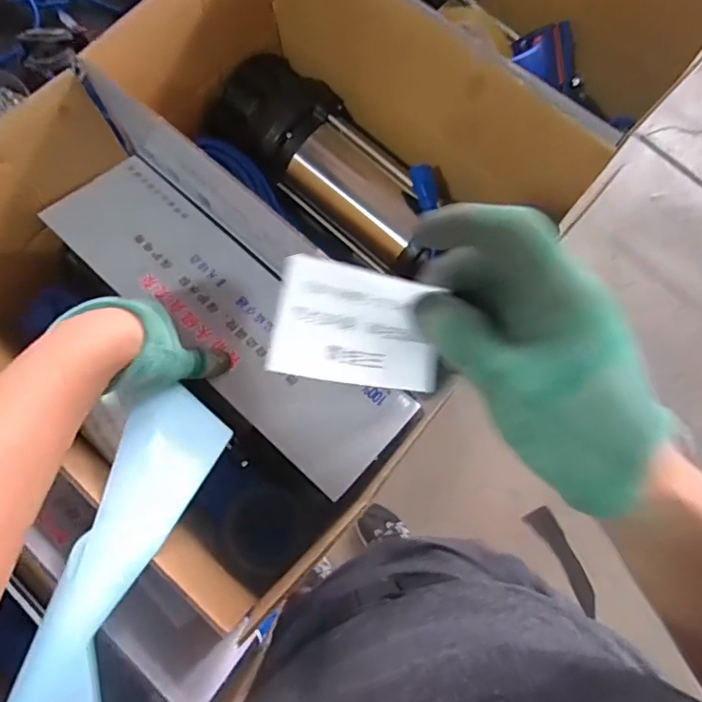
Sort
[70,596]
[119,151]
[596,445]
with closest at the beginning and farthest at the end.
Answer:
[596,445] < [70,596] < [119,151]

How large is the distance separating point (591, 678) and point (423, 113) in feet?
1.636

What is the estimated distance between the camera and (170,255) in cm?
50.2

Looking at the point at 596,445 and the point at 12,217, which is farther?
the point at 12,217

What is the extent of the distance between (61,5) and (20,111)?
0.489 metres

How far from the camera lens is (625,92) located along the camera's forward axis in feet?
1.989

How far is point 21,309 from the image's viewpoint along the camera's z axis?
0.523 m

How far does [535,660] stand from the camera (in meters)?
0.293

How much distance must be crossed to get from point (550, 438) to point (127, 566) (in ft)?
0.843

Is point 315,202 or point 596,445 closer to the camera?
point 596,445

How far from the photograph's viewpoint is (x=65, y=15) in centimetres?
77.1

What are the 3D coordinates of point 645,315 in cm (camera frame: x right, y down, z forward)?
(104.3, -12.5, 187.7)

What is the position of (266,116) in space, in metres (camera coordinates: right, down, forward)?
(-0.091, -0.252, 0.562)

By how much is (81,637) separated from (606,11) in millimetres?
733

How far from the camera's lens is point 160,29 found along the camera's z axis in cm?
47.1

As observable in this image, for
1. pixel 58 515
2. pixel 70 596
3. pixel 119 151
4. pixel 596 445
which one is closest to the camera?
pixel 596 445

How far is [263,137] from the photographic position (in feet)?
1.858

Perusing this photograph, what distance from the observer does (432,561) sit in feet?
1.620

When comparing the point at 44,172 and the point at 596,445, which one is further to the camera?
the point at 44,172

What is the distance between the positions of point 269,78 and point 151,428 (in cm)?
41.6

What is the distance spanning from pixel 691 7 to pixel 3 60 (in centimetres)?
86.4

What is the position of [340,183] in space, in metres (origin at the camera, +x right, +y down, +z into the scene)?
(-0.013, -0.191, 0.601)

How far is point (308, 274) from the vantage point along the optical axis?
259 millimetres
